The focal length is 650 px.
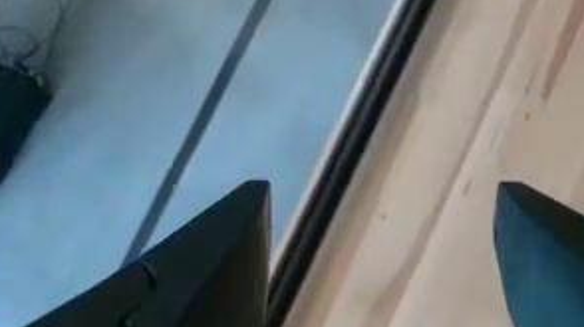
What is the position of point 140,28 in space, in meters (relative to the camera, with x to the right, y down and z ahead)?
(-0.653, -0.587, 2.788)

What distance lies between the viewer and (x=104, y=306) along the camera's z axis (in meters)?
0.067

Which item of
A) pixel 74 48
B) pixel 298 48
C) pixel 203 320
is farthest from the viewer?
pixel 74 48

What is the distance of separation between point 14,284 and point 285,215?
1.433 metres

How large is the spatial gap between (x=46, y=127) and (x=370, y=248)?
275.5cm

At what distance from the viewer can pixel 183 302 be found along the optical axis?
0.067 metres

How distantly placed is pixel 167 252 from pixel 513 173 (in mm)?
447

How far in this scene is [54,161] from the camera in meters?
2.882

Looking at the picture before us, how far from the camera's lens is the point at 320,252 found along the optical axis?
0.581 metres

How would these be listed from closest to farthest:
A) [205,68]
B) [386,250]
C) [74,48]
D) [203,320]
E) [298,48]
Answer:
[203,320], [386,250], [298,48], [205,68], [74,48]

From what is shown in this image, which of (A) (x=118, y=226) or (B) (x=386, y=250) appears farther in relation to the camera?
(A) (x=118, y=226)

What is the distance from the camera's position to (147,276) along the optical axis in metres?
0.073

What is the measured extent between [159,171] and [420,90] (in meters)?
1.908

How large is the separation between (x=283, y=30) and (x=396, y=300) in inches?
69.38

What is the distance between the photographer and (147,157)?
8.045 feet

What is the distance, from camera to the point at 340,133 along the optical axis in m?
0.592

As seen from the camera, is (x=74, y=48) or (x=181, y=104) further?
(x=74, y=48)

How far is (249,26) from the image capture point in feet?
7.554

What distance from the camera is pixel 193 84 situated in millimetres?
2408

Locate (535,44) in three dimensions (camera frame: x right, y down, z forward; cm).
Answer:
(19.9, -9.7, 50.7)

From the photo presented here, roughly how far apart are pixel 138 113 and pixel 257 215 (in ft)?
8.472

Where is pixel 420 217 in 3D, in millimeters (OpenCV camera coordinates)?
(105, 43, 528)

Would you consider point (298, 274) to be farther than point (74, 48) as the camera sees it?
No
